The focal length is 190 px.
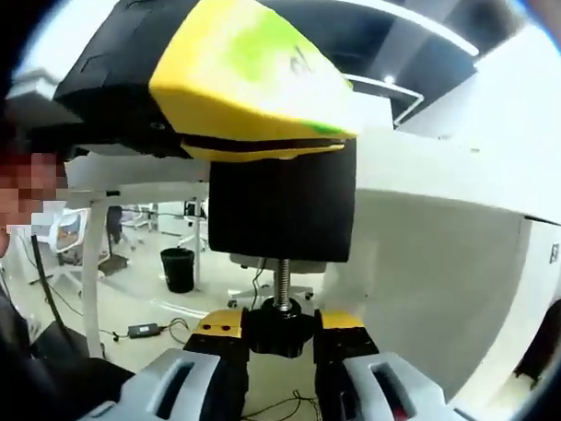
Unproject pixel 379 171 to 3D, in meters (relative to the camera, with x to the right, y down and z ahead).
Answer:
(0.034, -0.013, 0.060)

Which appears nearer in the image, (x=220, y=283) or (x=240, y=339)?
(x=240, y=339)

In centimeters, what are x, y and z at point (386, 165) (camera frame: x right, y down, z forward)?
(3.7, -1.6, 5.9)

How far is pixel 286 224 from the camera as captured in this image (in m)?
0.062

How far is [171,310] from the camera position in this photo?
89.7 centimetres

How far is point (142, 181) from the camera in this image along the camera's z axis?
2.67 inches

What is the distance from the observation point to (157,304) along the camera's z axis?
0.916 metres

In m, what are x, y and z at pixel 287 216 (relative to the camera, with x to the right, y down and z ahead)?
(0.002, 0.002, 0.061)

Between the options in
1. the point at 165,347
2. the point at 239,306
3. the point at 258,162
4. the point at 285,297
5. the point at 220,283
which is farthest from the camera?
the point at 220,283

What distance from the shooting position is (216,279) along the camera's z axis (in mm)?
1414

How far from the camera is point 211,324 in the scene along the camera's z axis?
0.248 ft

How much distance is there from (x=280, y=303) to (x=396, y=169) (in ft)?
0.256

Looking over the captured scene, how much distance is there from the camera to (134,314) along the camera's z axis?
74.2 cm

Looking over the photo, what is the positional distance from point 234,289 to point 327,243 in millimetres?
1389

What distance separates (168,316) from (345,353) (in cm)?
115.1

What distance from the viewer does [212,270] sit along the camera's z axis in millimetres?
1568

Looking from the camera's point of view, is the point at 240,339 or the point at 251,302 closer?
the point at 240,339

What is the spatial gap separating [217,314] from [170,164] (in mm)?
74

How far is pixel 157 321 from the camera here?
2.490 ft

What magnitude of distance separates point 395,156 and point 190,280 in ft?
4.623

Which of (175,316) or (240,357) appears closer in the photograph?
(240,357)

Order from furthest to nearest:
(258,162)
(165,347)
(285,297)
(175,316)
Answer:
(175,316)
(165,347)
(285,297)
(258,162)

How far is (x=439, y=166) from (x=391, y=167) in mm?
25
